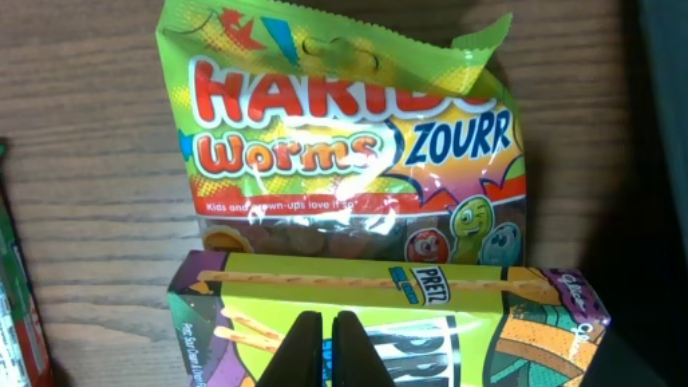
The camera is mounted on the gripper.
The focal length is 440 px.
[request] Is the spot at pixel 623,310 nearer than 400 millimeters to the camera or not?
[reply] Yes.
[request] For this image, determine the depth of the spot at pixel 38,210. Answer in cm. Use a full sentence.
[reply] Seen from the camera, the spot at pixel 38,210 lies at a depth of 18.4 centimeters.
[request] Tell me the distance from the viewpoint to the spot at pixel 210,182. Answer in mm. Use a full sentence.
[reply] Along the camera's viewing axis, the spot at pixel 210,182 is 158 millimeters out.
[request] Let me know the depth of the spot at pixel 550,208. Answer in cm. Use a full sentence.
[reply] From the lens, the spot at pixel 550,208 is about 18.9 centimeters away.
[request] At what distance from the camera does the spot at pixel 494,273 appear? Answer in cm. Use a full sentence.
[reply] The distance between the lens and the spot at pixel 494,273 is 15.7 centimeters.
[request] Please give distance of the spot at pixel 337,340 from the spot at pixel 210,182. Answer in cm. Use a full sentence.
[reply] The distance of the spot at pixel 337,340 from the spot at pixel 210,182 is about 9.8 centimeters.
